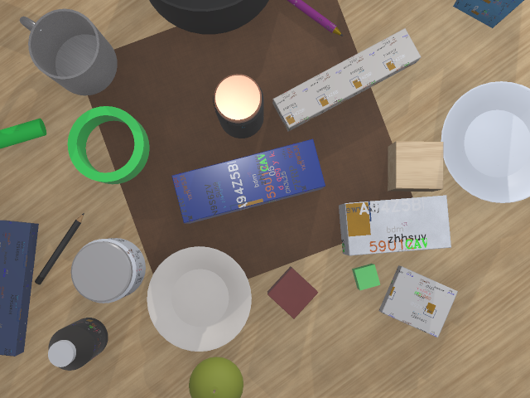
Operator: At what distance from the camera does the pencil seen at x=59, y=250 appear? Report lengths in millimetres. Format: JSON
Robot: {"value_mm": 976}
Operator: At what distance from the camera does the box seen at x=248, y=182 appear? Report lengths in millimetres. Format: JSON
Robot: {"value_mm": 917}
Operator: At what distance from the camera does the block seen at x=415, y=166 appear? Report lengths in millimetres. Format: JSON
Robot: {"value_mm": 928}
Operator: At what distance from the camera does pixel x=214, y=327 appear? Report lengths in millimetres. Format: JSON
Robot: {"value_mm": 974}
Operator: At what distance from the camera does pixel x=345, y=266 appear? Report lengths in millimetres. Format: JSON
Robot: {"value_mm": 984}
Operator: At what distance from the camera does pixel x=89, y=255 appear? Report lengths in millimetres. Format: JSON
Robot: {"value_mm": 888}
Operator: Depth reading at pixel x=148, y=186? Report lengths in millimetres. Format: JSON
Robot: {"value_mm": 989}
